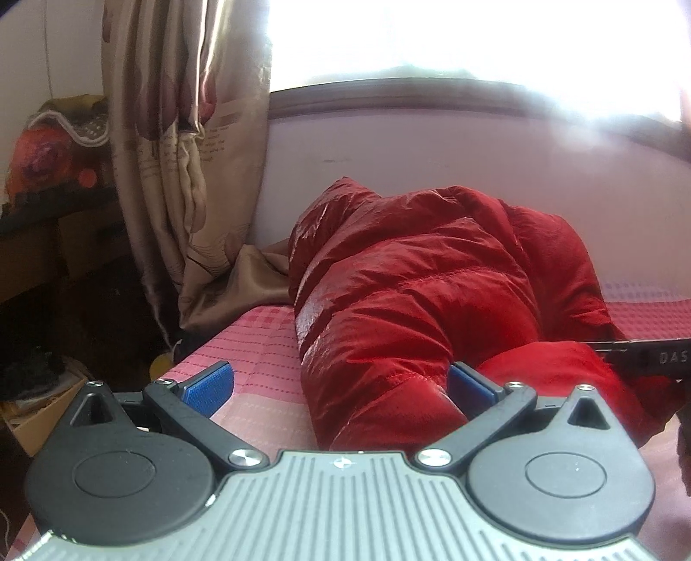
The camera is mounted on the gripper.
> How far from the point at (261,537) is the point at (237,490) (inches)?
about 0.5 inches
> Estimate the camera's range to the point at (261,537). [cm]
about 3.9 centimetres
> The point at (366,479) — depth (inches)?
about 2.2 inches
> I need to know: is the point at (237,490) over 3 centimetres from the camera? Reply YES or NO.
YES
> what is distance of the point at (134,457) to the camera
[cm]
about 5.2 centimetres
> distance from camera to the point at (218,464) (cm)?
about 6.0 centimetres
